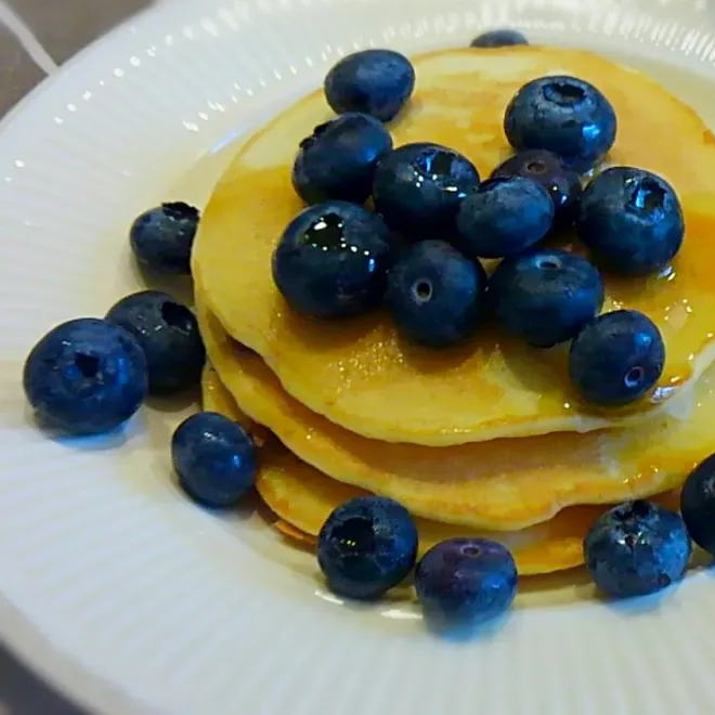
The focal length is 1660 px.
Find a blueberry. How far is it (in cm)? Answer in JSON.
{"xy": [334, 260], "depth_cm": 25.3}
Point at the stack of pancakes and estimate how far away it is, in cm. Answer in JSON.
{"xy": [496, 385], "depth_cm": 25.6}
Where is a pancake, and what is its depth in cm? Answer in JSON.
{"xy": [544, 457], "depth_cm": 25.9}
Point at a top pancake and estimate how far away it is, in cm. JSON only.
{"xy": [492, 360], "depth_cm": 25.9}
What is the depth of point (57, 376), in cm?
25.5
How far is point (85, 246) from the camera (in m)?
0.29
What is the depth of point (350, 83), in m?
0.29
